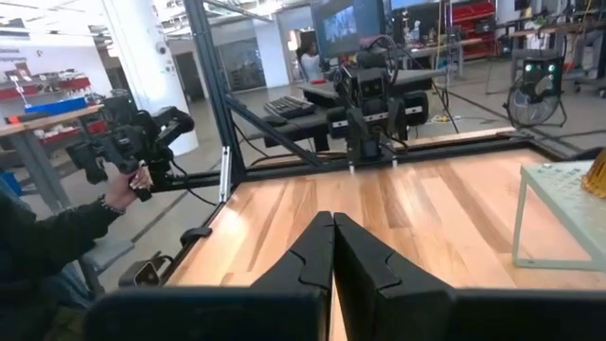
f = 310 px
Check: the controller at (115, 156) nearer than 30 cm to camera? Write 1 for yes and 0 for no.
0
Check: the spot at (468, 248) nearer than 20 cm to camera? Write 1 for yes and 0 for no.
0
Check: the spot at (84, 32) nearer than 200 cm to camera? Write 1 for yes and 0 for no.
0
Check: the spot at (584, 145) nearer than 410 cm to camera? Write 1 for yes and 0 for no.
1
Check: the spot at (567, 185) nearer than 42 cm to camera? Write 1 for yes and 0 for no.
1
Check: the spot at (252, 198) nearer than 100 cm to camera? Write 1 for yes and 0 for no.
1
